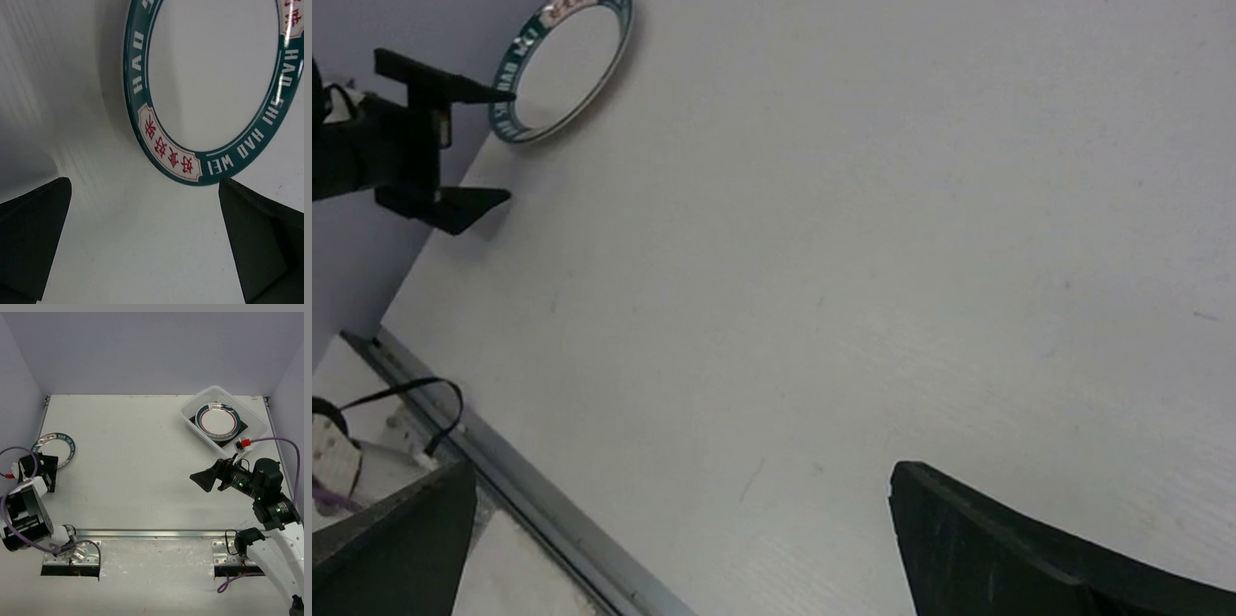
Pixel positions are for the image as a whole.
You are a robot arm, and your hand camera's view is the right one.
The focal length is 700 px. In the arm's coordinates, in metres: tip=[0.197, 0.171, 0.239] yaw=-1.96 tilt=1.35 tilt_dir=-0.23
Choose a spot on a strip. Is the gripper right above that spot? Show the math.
Strip: pixel (628, 599)
Spot straight below the gripper: (983, 601)
Gap right in the picture ≈ -0.220 m
Gap up in the picture ≈ 0.020 m
Picture right, in the arm's axes = (cos(yaw), sin(yaw)) = (cos(-1.96), sin(-1.96)) = (-0.379, -0.925)
Picture up, in the arm's axes = (-sin(yaw), cos(yaw)) = (0.925, -0.379)
Move = gap right · picture right + gap up · picture up = -0.220 · (-0.379, -0.925) + 0.020 · (0.925, -0.379) = (0.102, 0.196) m
Target = tip + move = (0.197, 0.171) + (0.102, 0.196) = (0.299, 0.367) m
Length of the move = √(0.102² + 0.196²) = 0.221 m
Lined up (within 0.02 m)? 0.221 ≥ 0.02, so no
